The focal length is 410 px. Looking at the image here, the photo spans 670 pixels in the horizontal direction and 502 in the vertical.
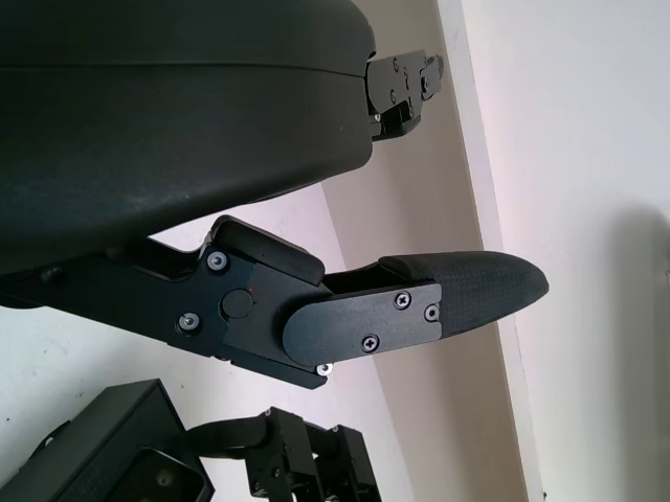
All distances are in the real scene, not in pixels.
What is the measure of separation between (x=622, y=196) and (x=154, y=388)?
17.75 inches

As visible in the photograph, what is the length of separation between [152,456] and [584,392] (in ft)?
1.731

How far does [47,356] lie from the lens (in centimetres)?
18.4

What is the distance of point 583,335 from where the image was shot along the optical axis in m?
0.485

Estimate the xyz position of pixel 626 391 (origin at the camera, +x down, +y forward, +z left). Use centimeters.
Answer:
(17.7, 49.9, -35.8)

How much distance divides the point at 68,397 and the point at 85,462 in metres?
0.042

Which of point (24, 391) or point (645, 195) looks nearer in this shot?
point (24, 391)

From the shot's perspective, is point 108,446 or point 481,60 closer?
point 108,446

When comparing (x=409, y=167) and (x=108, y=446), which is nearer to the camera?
(x=108, y=446)

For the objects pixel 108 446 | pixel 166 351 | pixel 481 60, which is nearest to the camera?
pixel 108 446

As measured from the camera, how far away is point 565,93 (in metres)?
0.390

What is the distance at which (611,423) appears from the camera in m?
0.523

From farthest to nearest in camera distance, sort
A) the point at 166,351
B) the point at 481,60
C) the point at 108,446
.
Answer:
the point at 481,60
the point at 166,351
the point at 108,446

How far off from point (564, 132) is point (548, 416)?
0.376 meters

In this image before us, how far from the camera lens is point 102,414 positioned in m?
0.187

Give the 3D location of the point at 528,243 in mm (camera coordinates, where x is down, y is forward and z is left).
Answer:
(-5, 459, -217)

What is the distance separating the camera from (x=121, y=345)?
0.726 feet

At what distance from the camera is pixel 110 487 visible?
0.545ft

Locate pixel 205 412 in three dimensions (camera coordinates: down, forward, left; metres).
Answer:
(0.112, 0.277, 0.088)

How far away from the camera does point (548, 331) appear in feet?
1.627

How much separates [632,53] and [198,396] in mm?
459

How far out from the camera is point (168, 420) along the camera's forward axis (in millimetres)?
202

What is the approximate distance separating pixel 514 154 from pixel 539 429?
384mm
